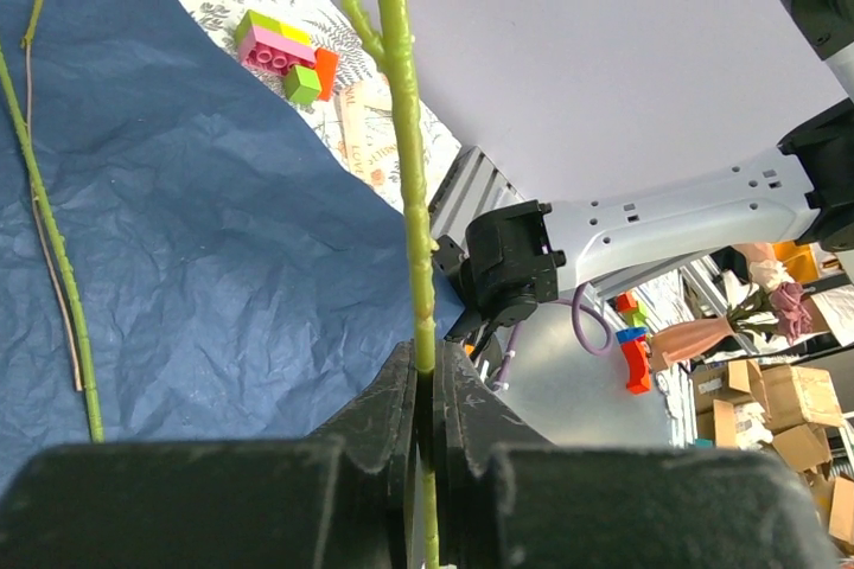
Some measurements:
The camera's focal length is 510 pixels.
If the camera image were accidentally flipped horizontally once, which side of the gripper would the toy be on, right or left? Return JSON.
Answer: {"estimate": "right"}
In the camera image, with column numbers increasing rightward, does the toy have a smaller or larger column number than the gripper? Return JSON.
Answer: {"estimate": "smaller"}
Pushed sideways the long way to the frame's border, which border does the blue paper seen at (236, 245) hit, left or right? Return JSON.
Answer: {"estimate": "right"}
